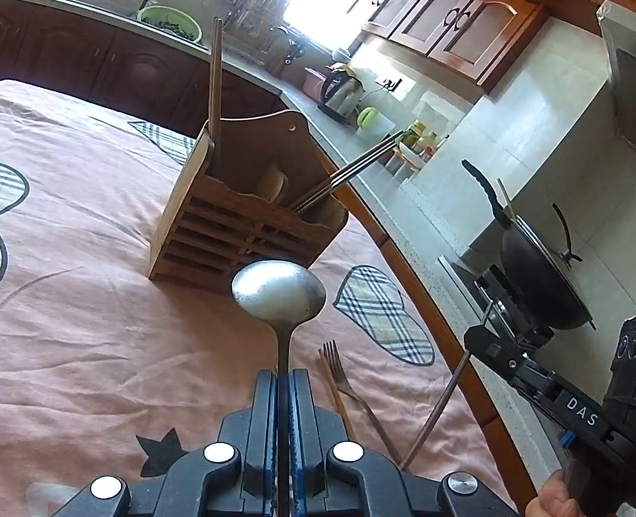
### Check whether the camera can see a wok.
Yes.

### Is there a spoon in this image?
Yes.

